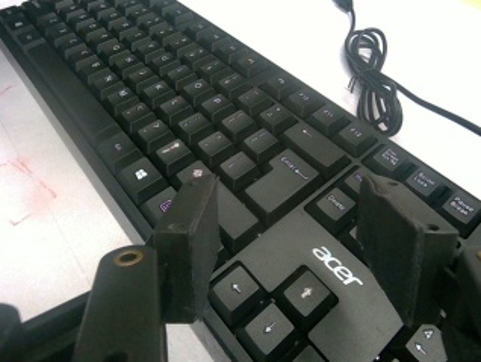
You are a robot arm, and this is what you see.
Q1. how long the Shift key located at (279, 191) is? Answer in centimeters.
A1. 3.5 cm

Q2. How far is the faint red square from where the picture was taken? Answer in centimeters.
A2. 17.6 cm

Q3. How wide is the Shift key located at (279, 191) where the fingers would close on it? Answer in centimeters.
A3. 1.9 cm

Q4. Which of the keyboard and the Shift key located at (279, 191) is at the greater distance from the camera?
A4. The keyboard

